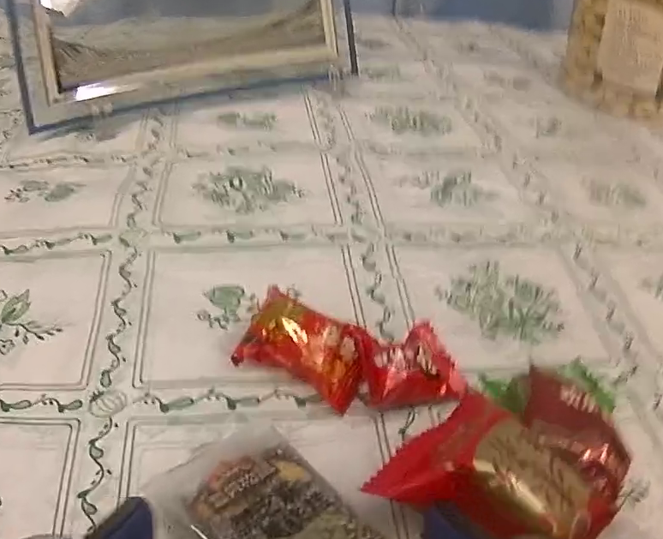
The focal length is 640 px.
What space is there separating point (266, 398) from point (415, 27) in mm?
474

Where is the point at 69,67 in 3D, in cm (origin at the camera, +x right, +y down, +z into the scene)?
(-14.9, -12.2, 34.0)

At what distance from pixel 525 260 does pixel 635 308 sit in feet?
0.178

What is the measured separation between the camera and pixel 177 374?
0.705 feet

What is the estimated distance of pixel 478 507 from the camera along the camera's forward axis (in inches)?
6.09

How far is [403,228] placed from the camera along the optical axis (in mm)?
290

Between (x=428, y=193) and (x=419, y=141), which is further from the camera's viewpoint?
(x=419, y=141)

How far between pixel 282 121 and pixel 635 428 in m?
0.261

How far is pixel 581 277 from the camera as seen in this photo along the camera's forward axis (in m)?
0.273

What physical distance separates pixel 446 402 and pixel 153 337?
0.107m

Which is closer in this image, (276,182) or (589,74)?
(276,182)

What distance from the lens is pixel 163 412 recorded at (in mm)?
201

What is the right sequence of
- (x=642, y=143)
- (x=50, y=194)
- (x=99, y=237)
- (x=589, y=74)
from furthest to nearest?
1. (x=589, y=74)
2. (x=642, y=143)
3. (x=50, y=194)
4. (x=99, y=237)

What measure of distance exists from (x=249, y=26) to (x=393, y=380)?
0.276 metres

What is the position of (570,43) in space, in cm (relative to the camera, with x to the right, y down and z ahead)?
(18.7, -18.0, 45.5)

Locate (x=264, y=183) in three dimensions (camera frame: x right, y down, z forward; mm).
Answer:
(-33, -43, 315)

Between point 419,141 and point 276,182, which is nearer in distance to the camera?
point 276,182

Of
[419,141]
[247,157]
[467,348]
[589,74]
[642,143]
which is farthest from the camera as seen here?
[589,74]

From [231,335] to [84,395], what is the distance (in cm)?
5.8

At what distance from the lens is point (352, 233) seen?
285 millimetres

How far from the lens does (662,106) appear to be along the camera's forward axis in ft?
1.408

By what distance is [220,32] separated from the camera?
38.0 centimetres

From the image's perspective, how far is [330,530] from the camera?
0.492ft
